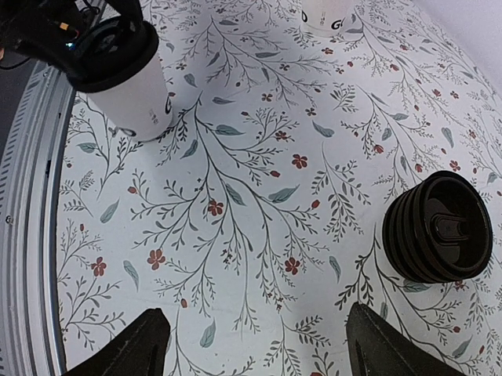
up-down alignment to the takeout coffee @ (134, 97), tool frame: 7 cm up
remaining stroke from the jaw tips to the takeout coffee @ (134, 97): 16 cm
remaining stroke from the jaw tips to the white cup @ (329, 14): 33 cm
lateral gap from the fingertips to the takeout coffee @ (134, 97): 10 cm left
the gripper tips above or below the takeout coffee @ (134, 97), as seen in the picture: below
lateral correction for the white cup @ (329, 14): right
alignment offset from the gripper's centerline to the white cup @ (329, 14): 11 cm right, then 17 cm up
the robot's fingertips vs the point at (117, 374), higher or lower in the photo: higher
